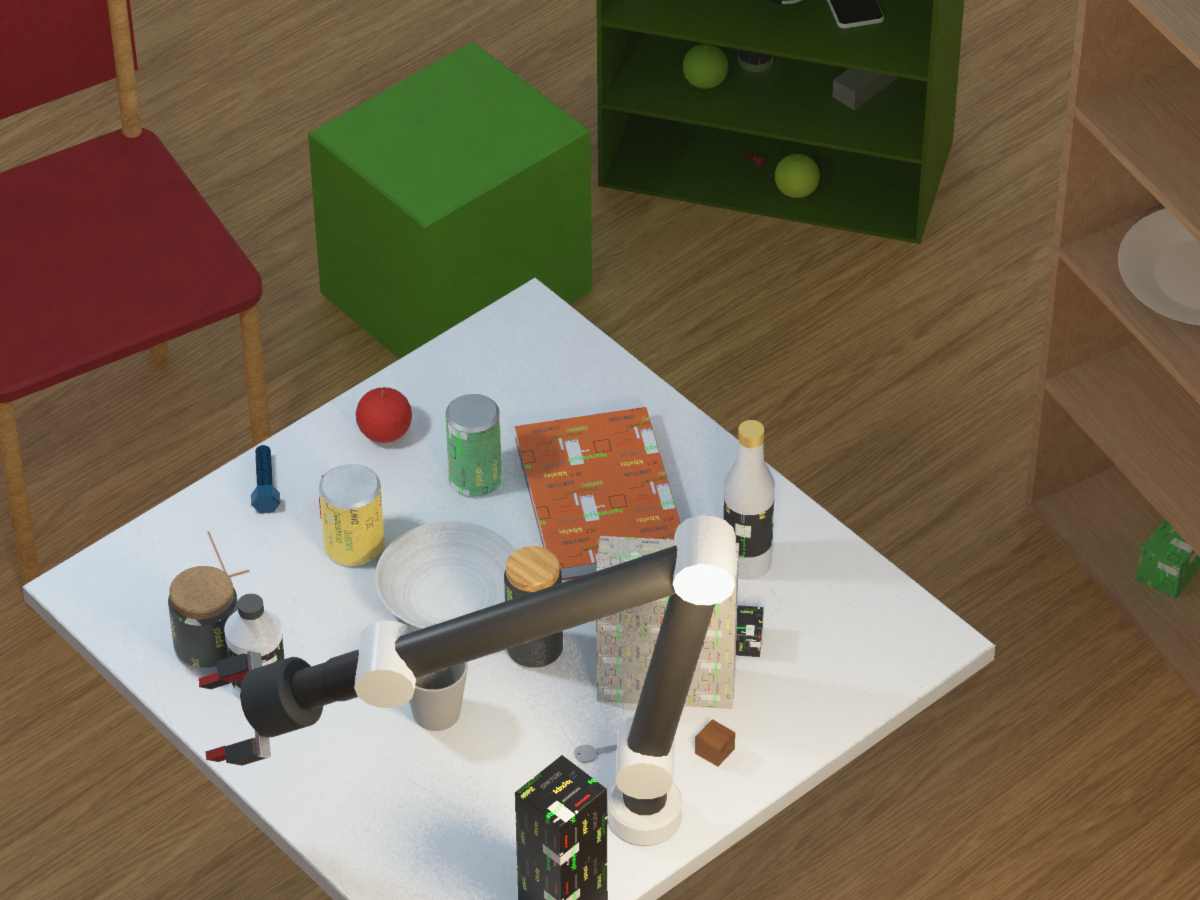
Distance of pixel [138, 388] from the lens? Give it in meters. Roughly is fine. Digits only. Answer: 6.0
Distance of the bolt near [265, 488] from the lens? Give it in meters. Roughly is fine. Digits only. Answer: 4.8
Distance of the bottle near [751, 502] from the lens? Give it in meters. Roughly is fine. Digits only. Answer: 4.6
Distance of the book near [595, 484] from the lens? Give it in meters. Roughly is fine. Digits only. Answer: 4.8
